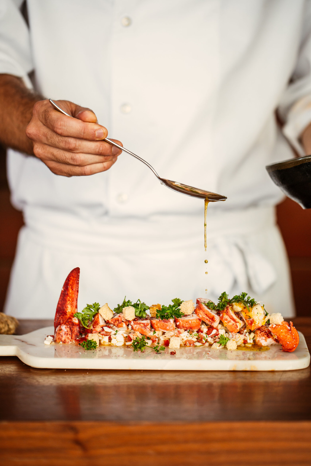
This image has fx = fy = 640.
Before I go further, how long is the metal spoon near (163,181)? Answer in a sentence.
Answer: At full length, the metal spoon near (163,181) measures close to 21.3 cm.
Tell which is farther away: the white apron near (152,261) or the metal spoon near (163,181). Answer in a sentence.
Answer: Looking at the white apron near (152,261) and the metal spoon near (163,181), the one further back is the white apron.
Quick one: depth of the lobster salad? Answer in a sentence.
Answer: From where the picture was taken, the lobster salad is about 66.0 cm away.
